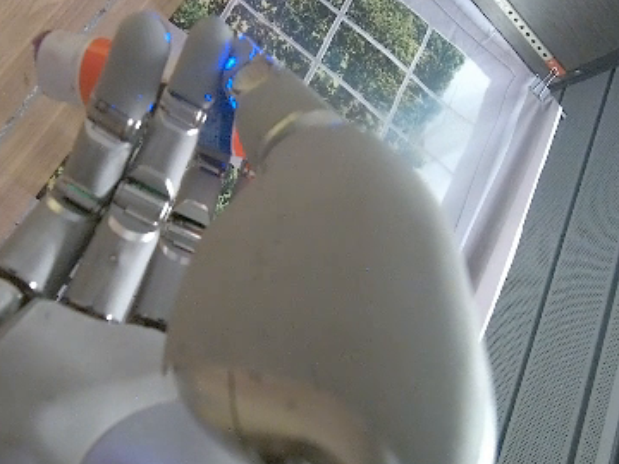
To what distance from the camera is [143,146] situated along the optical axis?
0.342 ft

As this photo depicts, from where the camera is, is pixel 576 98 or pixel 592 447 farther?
pixel 576 98

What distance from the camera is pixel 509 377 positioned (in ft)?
4.92

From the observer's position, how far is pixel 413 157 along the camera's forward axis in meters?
0.89

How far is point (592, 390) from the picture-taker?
133.1 centimetres

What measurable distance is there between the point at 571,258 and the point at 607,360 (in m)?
0.36

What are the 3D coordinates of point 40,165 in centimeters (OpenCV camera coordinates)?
(-35.7, -8.2, 45.0)

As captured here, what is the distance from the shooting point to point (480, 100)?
3.246 ft

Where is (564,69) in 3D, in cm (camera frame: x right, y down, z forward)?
(112.1, -68.4, 204.1)

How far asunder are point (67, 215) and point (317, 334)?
0.07 m

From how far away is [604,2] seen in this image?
1780 mm

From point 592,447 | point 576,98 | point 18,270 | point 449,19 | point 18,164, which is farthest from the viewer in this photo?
point 576,98

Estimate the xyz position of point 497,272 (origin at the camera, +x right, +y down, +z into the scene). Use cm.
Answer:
(39.2, 8.1, 94.3)

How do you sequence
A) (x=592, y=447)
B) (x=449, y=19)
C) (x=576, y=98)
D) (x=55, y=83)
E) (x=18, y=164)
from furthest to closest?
(x=576, y=98) > (x=592, y=447) > (x=449, y=19) > (x=18, y=164) > (x=55, y=83)

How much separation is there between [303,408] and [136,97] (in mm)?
84

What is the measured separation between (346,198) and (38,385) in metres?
0.06

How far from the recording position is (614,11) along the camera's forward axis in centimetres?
179.0

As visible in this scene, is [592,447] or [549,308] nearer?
[592,447]

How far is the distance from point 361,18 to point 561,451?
1254mm

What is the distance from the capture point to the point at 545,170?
1877 millimetres

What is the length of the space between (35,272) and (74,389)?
3.9 cm

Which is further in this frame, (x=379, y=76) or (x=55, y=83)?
(x=379, y=76)

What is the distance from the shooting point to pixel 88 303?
86 millimetres
